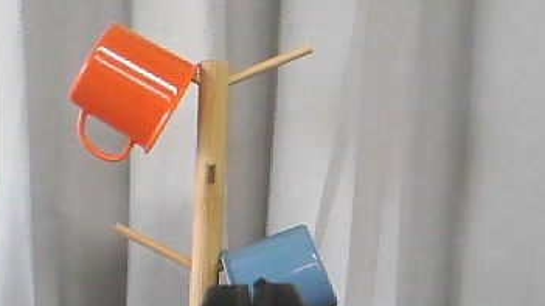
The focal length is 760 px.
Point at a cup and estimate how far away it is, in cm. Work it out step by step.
Position in the image: (131, 86)
Endpoints: (79, 74), (166, 120)
Span in the image = √((166 - 79)² + (120 - 74)²) = 98 px
Real span ≈ 6.5 cm
Depth = focal length × real span / span in the image = 760 × 6.5 / 98 = 50.4 cm
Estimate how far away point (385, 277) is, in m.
0.706
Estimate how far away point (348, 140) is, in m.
0.669
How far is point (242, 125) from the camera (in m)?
0.709
